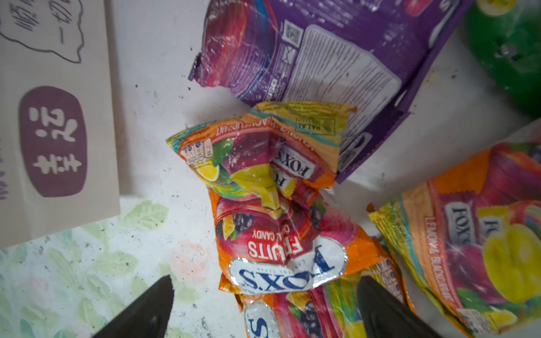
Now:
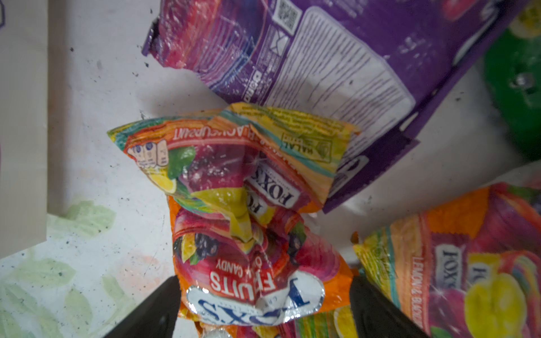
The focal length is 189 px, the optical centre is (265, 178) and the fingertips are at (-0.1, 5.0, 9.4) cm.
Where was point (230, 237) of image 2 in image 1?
[262, 209]
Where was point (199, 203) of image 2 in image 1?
[235, 188]
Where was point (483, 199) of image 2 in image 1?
[484, 158]
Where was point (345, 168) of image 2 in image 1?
[352, 145]
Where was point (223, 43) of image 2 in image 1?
[246, 62]
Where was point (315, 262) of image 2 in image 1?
[335, 229]
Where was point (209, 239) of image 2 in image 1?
[245, 216]
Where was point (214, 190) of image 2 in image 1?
[248, 168]
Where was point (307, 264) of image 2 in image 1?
[328, 230]
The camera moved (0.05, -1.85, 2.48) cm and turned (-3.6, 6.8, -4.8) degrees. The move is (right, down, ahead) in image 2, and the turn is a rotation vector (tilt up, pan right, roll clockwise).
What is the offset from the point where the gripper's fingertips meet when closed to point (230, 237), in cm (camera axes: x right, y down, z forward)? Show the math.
Match in image 1: (262, 209)
Lens distortion: small
With the camera's turn undone = (262, 209) rotated by (3.6, -6.8, 4.8) degrees = (237, 196)
Shift in y = 196 - 237 = -41 px
Pixels from centre = 196 - 178 = 18 px
Depth = (focal length * move down - pixels from centre * move ahead) / shift = (189 * (-1.85) - 18 * 2.48) / (-41) = (-349.65 - 44.64) / (-41) = -394.29 / (-41) = 9.6 cm
Right of the camera ~ -1.8 cm
Down from the camera ~ 2.8 cm
Offset = (right, down, depth) - fingertips = (-1.8, 2.8, 9.6) - (-0.1, 5.0, 9.4) = (-1.7, -2.2, 0.2) cm
Between the fingers? no
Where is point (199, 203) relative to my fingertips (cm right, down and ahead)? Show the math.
Match in image 1: (235, 188)
Lens distortion: small
With the camera's turn undone = (235, 188) rotated by (3.6, -6.8, 4.8) degrees = (211, 173)
Shift in y = 173 - 203 = -30 px
Pixels from centre = 173 - 178 = -5 px
Depth = (focal length * move down - pixels from centre * move ahead) / shift = (189 * (-1.85) - (-5) * 2.48) / (-30) = (-349.65 - (-12.4)) / (-30) = -337.25 / (-30) = 11.2 cm
Right of the camera = (x - centre x) * depth / focal length = (199 - 265) * 11.2 / 189 = -3.9 cm
Down from the camera = (y - centre y) * depth / focal length = (203 - 178) * 11.2 / 189 = 1.5 cm
Offset = (right, down, depth) - fingertips = (-3.9, 1.5, 11.2) - (-0.1, 5.0, 9.4) = (-3.8, -3.5, 1.8) cm
Between the fingers? no
